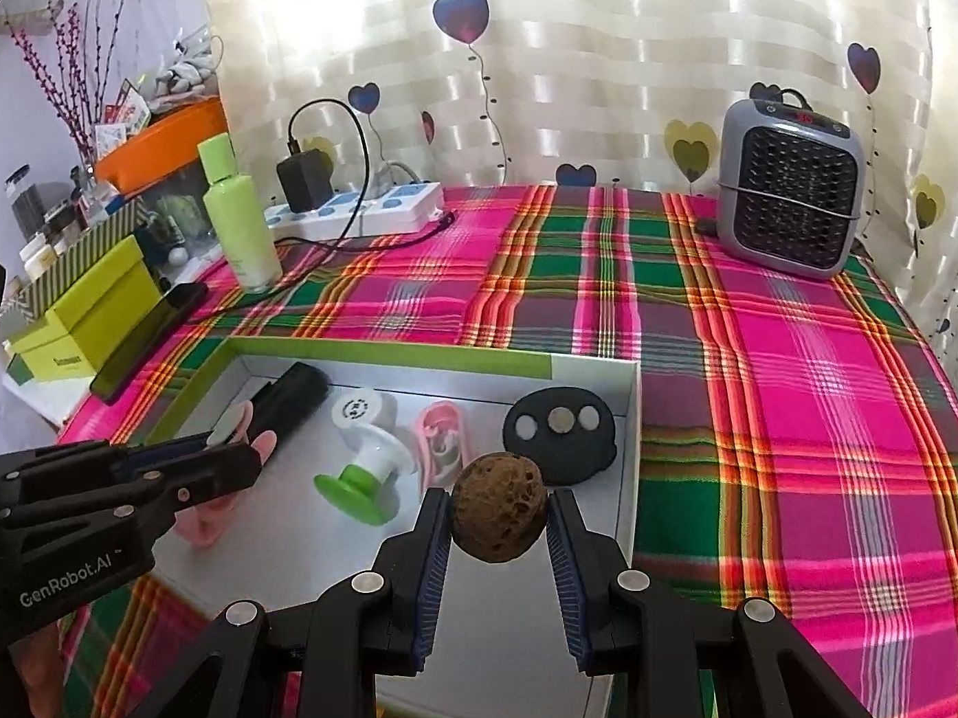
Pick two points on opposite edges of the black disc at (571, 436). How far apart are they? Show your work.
Real size ≈ 4.6 cm
Edges: (502, 436), (616, 436)
Size in the image = 616 - 502 = 114 px
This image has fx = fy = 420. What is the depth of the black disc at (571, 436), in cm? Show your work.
Distance from the camera = focal length × real size / size in the image = 420 × 4.6 / 114 = 16.9 cm
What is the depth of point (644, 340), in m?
0.227
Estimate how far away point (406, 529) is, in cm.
16.7
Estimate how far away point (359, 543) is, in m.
0.164
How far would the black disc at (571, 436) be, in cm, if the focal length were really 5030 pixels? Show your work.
Distance from the camera = focal length × real size / size in the image = 5030 × 4.6 / 114 = 203.0 cm
